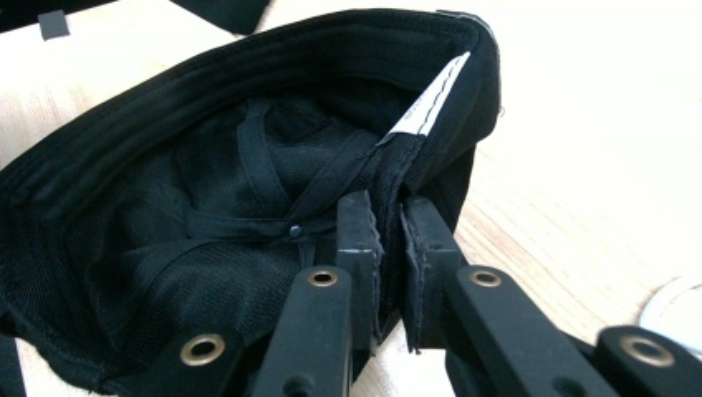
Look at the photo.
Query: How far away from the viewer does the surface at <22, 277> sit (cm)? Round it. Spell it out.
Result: Fourteen centimetres.
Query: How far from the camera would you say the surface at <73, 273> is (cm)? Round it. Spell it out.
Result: Sixteen centimetres.
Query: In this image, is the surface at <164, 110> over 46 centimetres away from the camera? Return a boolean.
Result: False
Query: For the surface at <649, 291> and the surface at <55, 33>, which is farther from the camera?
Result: The surface at <55, 33>.
